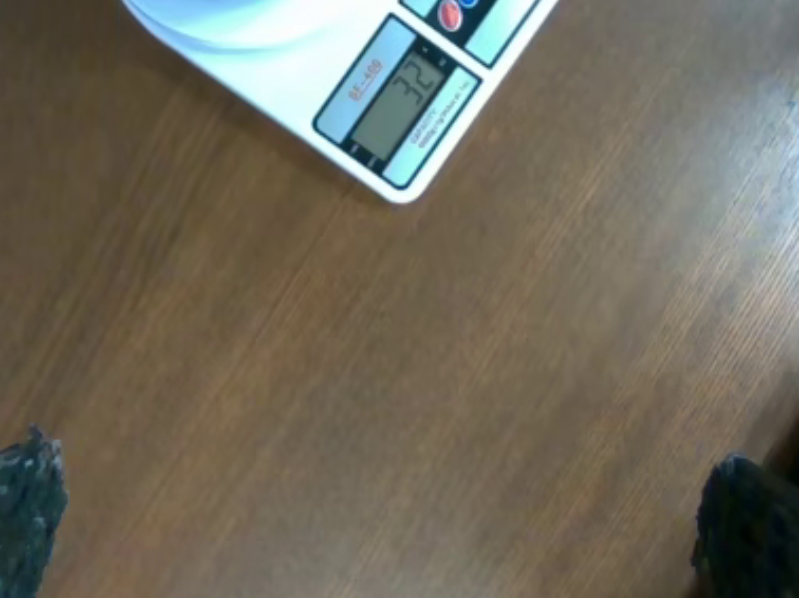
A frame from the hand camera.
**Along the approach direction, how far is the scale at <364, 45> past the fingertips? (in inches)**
10.6

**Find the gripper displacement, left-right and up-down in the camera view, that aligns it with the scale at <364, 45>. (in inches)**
left: 0.5, up: 0.5

